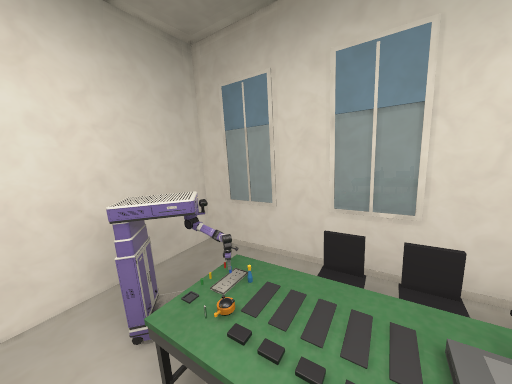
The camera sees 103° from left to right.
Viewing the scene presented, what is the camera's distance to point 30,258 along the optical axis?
2.34 metres

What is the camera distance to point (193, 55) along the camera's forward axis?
4005mm

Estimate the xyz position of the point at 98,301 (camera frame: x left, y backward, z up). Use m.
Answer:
(2.123, -2.758, -1.476)

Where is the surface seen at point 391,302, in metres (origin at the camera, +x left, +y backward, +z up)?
(-0.958, -1.447, -0.781)

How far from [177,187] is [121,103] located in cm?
158.8

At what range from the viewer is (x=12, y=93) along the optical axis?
7.104 feet

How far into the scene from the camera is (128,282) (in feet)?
6.35

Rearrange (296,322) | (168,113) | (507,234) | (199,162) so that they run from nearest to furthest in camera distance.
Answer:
(296,322), (507,234), (168,113), (199,162)

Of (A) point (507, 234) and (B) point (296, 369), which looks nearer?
(B) point (296, 369)

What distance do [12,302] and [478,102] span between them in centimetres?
537.4

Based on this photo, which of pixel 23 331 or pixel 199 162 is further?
pixel 199 162

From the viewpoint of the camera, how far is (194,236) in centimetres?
432.3

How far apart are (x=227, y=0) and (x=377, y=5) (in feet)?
6.49

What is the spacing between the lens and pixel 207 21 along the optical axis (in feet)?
10.96

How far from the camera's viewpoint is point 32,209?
91.72 inches

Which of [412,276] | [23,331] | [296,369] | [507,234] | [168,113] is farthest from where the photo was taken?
[168,113]

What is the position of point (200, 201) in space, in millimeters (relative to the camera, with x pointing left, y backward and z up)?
(630, -2323, -108)

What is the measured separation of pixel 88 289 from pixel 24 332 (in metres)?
0.64

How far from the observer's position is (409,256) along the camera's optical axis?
192.5 centimetres

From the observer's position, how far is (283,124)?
326.3 centimetres

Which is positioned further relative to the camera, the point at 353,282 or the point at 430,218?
the point at 430,218

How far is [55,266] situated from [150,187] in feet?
5.03

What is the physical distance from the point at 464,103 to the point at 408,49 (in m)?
0.83
